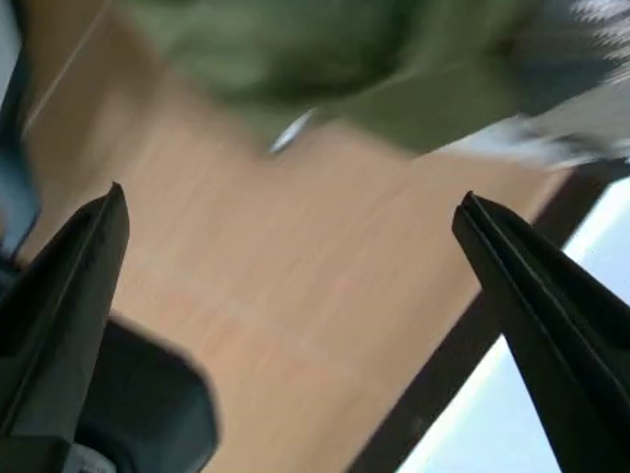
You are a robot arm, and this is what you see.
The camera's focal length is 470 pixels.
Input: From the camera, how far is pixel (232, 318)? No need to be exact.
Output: 74 cm
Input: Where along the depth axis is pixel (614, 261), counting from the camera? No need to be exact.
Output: 86 cm
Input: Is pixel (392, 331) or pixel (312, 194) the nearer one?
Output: Pixel (312, 194)
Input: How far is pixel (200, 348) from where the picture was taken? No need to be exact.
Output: 74 cm
